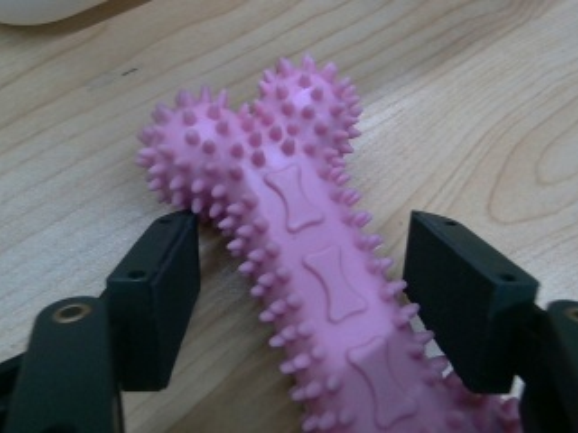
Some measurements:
Find the depth of the spot at (474, 181). Answer in a sentence. I'd estimate 0.125 meters.
How far away from the viewer does the spot at (0, 166) sit? Tell me briefly. Depth: 0.112 meters.
I need to know which is nearer the camera, the spot at (74, 170) or the spot at (331, 396). Answer in a sentence. The nearer one is the spot at (331, 396).
